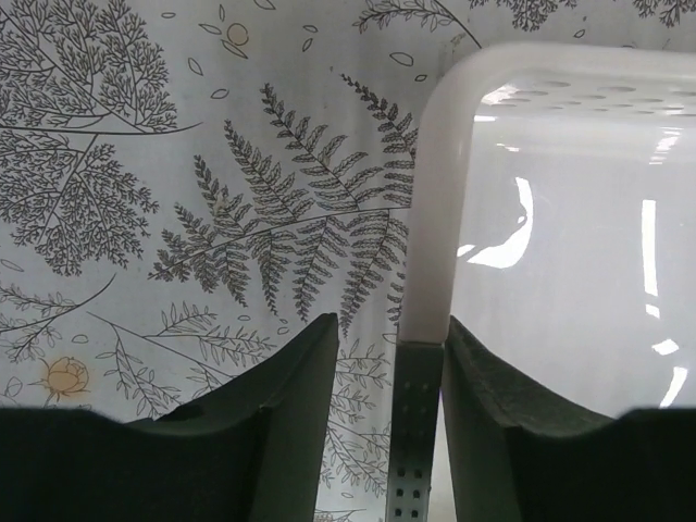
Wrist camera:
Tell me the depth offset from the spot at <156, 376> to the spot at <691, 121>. -0.052 m
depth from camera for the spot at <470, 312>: 0.187 m
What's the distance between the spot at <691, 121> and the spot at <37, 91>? 0.239 m
